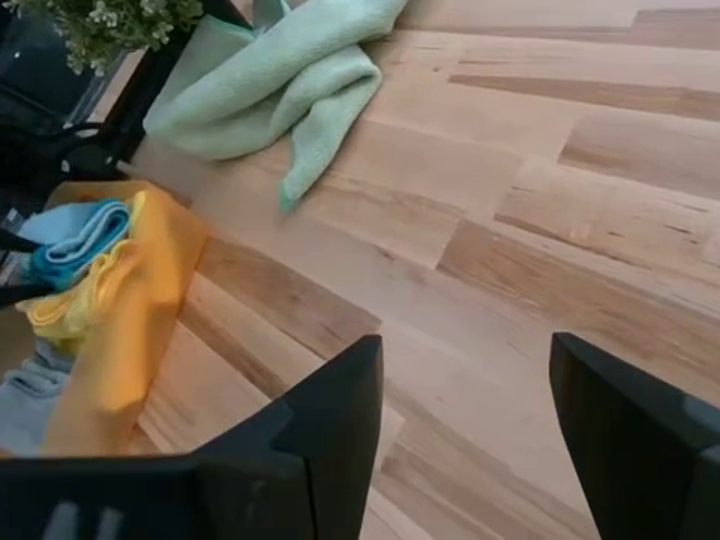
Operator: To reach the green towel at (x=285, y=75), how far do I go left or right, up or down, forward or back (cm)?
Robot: 13.2 cm left, 6.8 cm up and 36.0 cm forward.
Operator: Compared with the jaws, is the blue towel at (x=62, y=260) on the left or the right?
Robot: left
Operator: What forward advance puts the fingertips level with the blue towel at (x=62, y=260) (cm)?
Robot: Around 29.3 cm forward.
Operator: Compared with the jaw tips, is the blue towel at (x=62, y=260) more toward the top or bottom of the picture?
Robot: The blue towel at (x=62, y=260) is nearer the top of the picture than the jaw tips.
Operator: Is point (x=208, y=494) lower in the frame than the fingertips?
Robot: Yes.
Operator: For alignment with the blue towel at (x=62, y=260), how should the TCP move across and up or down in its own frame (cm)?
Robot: It's 32.1 cm left and 7.9 cm down in the gripper's frame.
